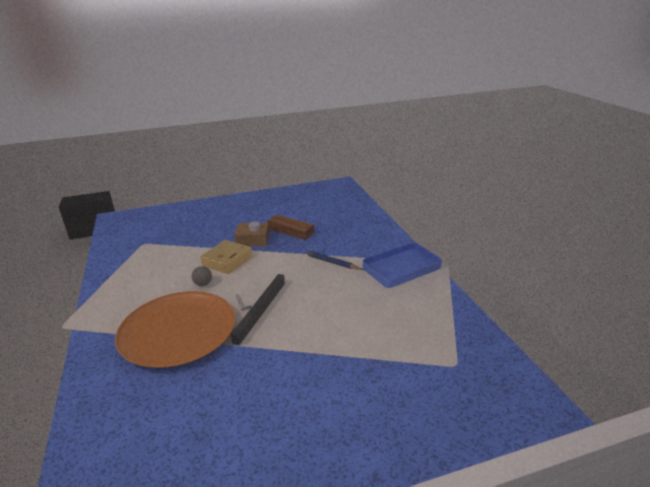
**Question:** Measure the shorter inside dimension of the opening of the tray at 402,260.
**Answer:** 9 cm.

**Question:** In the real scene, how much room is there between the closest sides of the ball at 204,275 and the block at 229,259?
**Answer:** 3 cm.

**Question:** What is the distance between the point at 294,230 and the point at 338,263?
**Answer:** 16 cm.

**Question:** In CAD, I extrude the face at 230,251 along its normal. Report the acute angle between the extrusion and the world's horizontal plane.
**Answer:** 89°.

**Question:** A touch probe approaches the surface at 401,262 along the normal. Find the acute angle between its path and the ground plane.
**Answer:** 90°.

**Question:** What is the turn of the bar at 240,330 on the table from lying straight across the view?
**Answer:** 70°.

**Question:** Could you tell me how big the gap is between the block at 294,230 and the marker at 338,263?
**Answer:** 6 cm.

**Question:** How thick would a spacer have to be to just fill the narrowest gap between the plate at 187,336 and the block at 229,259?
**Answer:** 9 cm.

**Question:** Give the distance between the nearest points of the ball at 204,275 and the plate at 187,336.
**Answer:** 3 cm.

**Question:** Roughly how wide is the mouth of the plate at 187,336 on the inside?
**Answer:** 19 cm.

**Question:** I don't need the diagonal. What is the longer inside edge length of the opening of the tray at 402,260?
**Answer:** 14 cm.

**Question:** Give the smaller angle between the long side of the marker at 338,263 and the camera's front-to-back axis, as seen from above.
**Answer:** 58°.

